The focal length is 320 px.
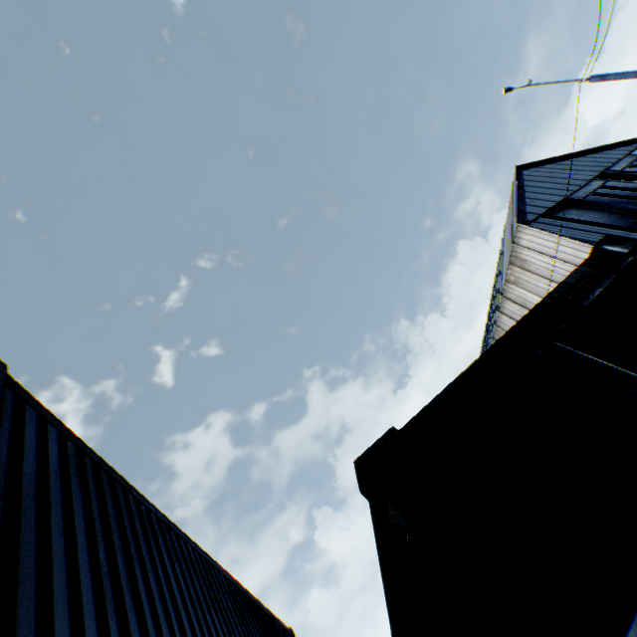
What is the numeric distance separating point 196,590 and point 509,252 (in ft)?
85.1

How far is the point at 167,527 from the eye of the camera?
15.5ft

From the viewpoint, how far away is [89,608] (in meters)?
2.19

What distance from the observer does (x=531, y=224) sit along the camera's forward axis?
827 inches

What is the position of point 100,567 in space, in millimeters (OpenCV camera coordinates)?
(-1775, 2026, 2588)

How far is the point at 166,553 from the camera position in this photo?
4.06 m

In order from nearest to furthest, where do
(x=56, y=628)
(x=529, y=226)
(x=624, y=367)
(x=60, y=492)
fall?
(x=624, y=367)
(x=56, y=628)
(x=60, y=492)
(x=529, y=226)

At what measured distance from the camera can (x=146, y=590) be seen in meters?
3.11

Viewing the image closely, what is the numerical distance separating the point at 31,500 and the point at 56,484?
1.44 ft

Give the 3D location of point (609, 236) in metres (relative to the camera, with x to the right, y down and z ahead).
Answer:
(2.16, -0.61, 2.37)

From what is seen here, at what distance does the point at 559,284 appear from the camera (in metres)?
2.17

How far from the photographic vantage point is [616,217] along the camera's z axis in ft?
68.3

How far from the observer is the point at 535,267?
2077 cm

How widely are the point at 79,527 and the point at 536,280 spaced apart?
25.0 m

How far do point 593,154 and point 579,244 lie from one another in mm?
19273

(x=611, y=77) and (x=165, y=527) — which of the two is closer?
(x=165, y=527)

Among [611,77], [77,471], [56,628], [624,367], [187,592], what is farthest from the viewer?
[611,77]

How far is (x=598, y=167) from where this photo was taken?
2675 centimetres

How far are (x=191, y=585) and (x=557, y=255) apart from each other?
76.0ft

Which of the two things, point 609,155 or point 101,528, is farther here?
point 609,155

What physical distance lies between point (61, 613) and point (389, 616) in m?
2.84

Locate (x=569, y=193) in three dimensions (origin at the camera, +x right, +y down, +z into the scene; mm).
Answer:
(18296, -9094, 23188)

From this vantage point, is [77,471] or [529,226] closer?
[77,471]
